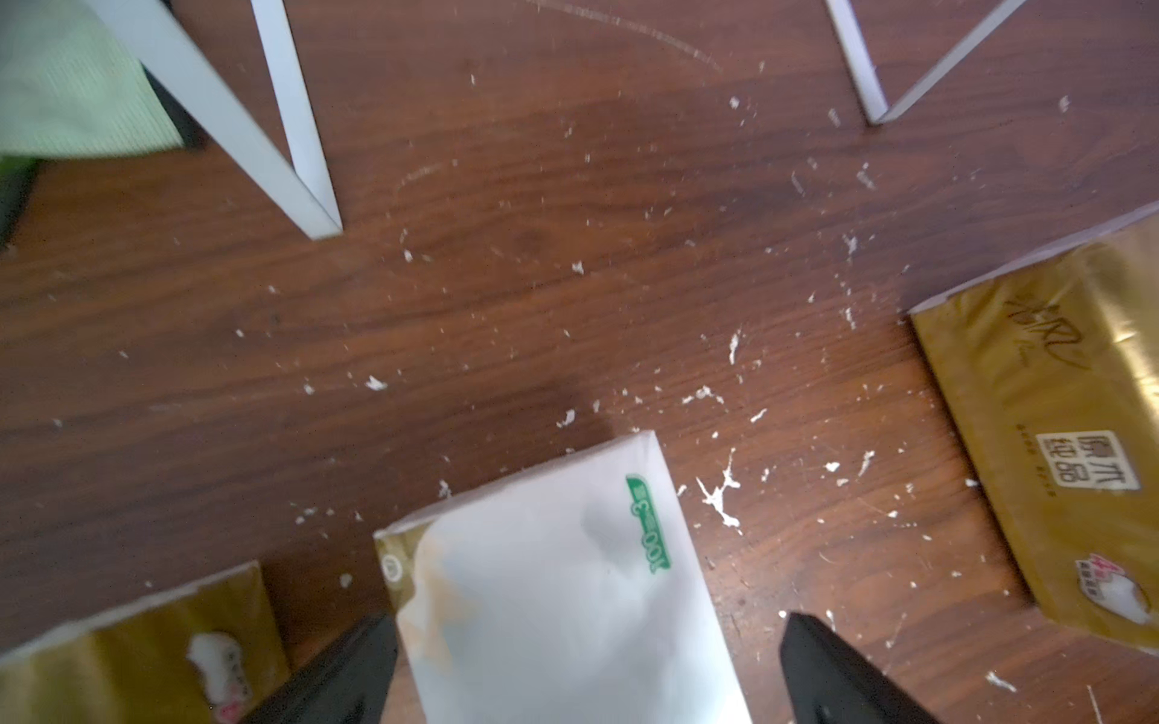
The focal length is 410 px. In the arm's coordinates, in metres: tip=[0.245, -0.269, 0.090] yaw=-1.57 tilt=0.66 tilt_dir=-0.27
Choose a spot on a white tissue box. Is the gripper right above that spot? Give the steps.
White tissue box: pixel (557, 619)
Spot straight below the gripper: (572, 605)
Error right in the image ≈ -0.003 m
Error up in the image ≈ -0.003 m
Image right, in the arm's axes = (cos(yaw), sin(yaw)) = (cos(-1.57), sin(-1.57)) = (0.001, -1.000)
Image up, in the arm's axes = (-sin(yaw), cos(yaw)) = (1.000, 0.001)
Move = error right · image right + error up · image up = -0.003 · (0.001, -1.000) + (-0.003) · (1.000, 0.001) = (-0.003, 0.003) m
Goal = tip + move = (0.245, -0.269) + (-0.003, 0.003) = (0.242, -0.266) m
Length of the move = √((-0.003)² + 0.003²) = 0.004 m
Lined up (within 0.02 m)? 0.004 < 0.02, so yes
